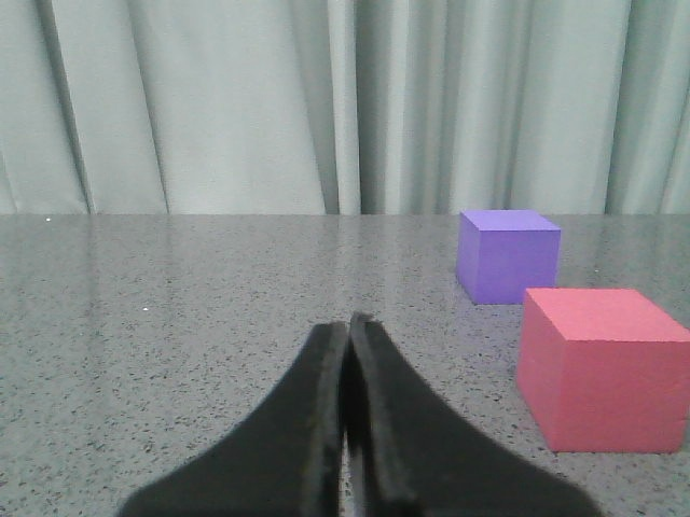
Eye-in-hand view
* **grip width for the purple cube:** 81 millimetres
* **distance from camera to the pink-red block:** 237 millimetres
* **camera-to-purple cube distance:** 396 millimetres
